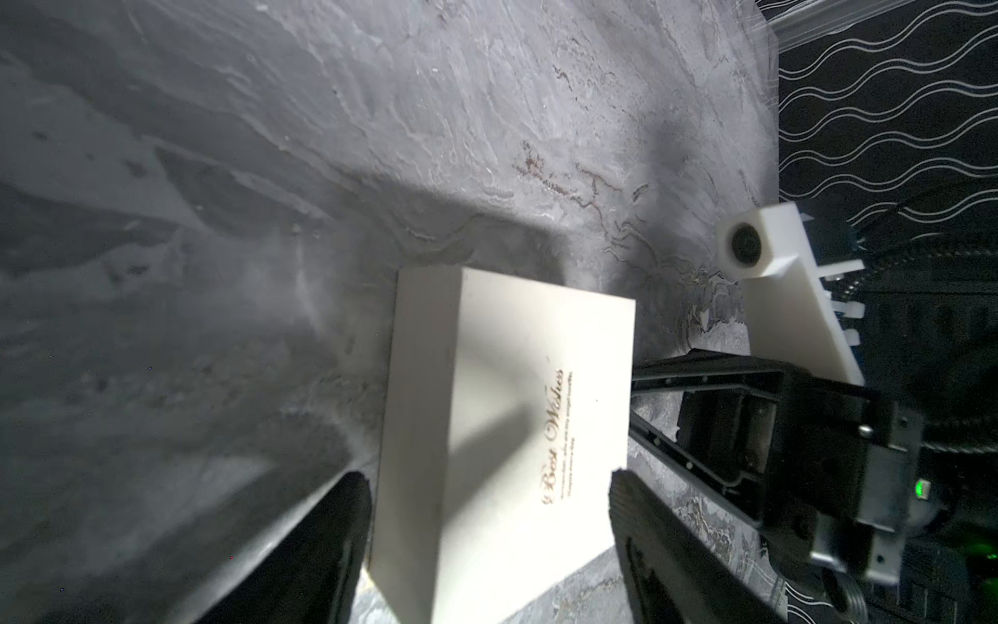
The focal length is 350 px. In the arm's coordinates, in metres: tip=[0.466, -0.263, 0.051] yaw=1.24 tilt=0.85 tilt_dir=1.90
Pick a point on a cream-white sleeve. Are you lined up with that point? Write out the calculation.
Cream-white sleeve: pixel (512, 405)
Going straight down, the gripper lands at: (487, 490)
Offset right in the image: about 0.009 m
Offset up in the image: about 0.020 m
Image right, in the arm's axes = (cos(yaw), sin(yaw)) = (cos(1.24), sin(1.24)) = (0.325, 0.946)
Image up, in the arm's axes = (-sin(yaw), cos(yaw)) = (-0.946, 0.325)
Move = offset right * image right + offset up * image up = 0.009 * (0.325, 0.946) + 0.020 * (-0.946, 0.325) = (-0.016, 0.015) m
Goal = tip + move = (0.466, -0.263) + (-0.016, 0.015) = (0.450, -0.248) m
Length of the move = sqrt((-0.016)^2 + 0.015^2) = 0.022 m
Lined up (within 0.02 m)? 0.022 >= 0.02, so no
